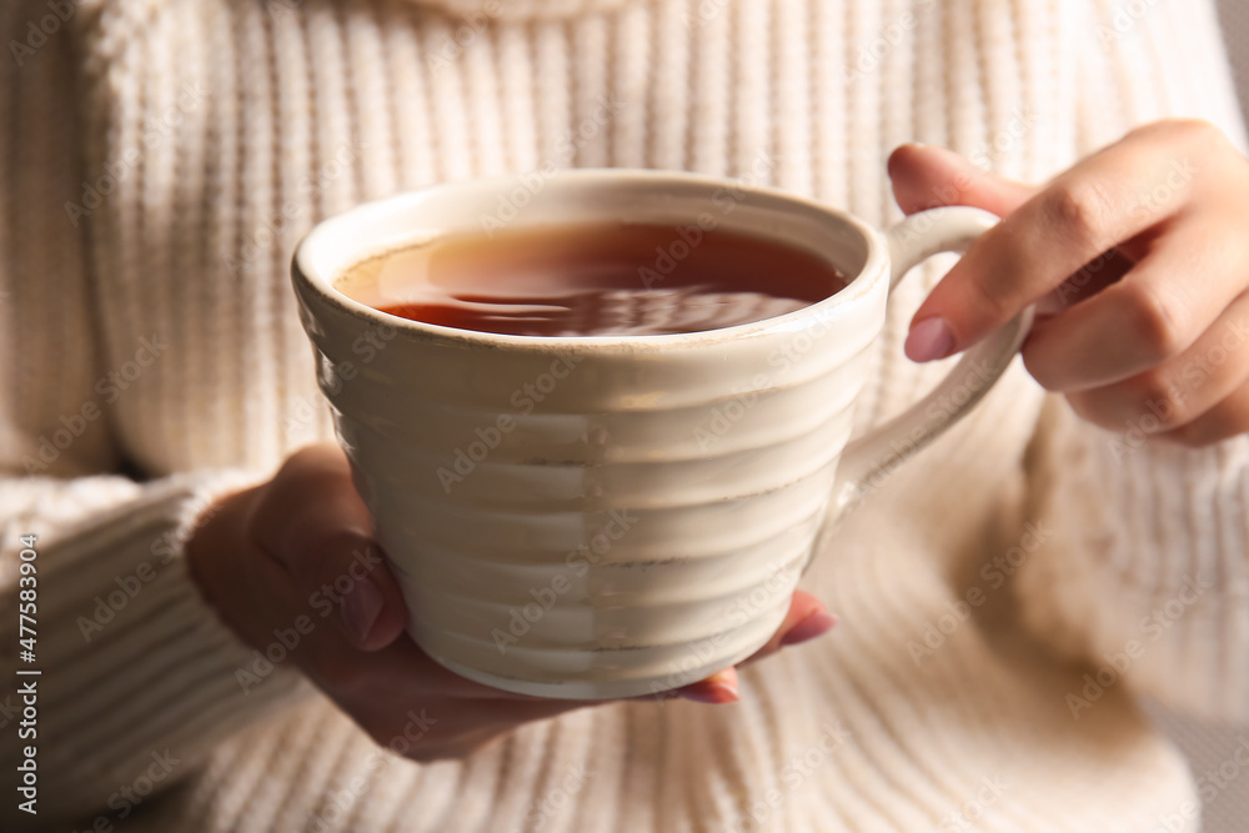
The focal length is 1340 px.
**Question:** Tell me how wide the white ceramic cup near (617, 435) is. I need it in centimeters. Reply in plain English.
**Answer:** A gripper closing on the white ceramic cup near (617, 435) needs an opening of about 11.3 centimeters.

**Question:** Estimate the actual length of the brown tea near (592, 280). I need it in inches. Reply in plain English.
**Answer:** In the real world, the longest dimension of the brown tea near (592, 280) is about 3.9 inches.

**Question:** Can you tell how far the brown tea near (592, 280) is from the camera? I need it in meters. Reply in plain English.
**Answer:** The distance between the lens and the brown tea near (592, 280) is 0.272 meters.

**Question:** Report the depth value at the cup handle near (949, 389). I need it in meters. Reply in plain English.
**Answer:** From where the picture was taken, the cup handle near (949, 389) is about 0.262 meters away.

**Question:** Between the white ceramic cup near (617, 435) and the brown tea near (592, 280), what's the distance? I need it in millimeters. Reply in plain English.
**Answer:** The vector from the white ceramic cup near (617, 435) to the brown tea near (592, 280) has a length of 71 millimeters.

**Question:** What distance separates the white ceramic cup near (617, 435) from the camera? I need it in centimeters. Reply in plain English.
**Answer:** The white ceramic cup near (617, 435) lies at roughly 20.8 centimeters from the camera.

